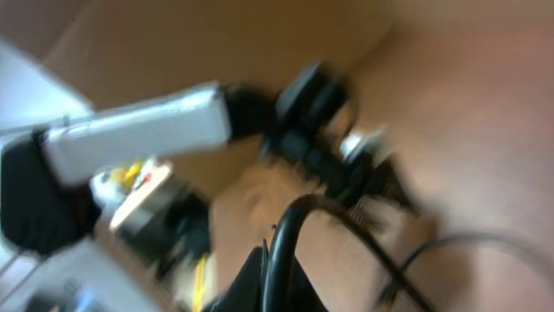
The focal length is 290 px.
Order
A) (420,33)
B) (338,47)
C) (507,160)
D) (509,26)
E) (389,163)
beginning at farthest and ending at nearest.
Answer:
1. (338,47)
2. (420,33)
3. (509,26)
4. (507,160)
5. (389,163)

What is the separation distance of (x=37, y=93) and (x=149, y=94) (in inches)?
68.07

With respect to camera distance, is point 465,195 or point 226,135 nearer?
point 226,135

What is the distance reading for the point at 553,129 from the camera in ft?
1.256

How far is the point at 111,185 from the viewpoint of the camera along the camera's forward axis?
7.336ft

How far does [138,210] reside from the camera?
2.418 meters

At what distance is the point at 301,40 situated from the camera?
2.697ft

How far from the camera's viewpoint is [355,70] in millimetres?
845

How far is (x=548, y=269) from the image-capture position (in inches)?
11.94

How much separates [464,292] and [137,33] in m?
0.845

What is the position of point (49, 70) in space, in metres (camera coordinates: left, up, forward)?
(0.589, 0.222, 0.740)

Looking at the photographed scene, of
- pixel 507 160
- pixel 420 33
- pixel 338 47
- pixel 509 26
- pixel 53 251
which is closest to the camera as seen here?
pixel 53 251

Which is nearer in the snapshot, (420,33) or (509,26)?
(509,26)

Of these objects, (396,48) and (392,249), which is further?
(396,48)

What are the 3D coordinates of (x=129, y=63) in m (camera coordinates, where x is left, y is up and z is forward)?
(0.388, 0.245, 0.759)

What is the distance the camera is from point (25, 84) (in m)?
1.912

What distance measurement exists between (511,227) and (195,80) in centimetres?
74.3

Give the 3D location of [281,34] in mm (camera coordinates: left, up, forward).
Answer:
(-11, 337, 805)

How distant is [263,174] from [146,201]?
1905 millimetres

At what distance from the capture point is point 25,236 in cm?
27.7

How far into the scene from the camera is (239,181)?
91.8cm

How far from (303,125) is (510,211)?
10.82 inches

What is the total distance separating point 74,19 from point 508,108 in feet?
3.056
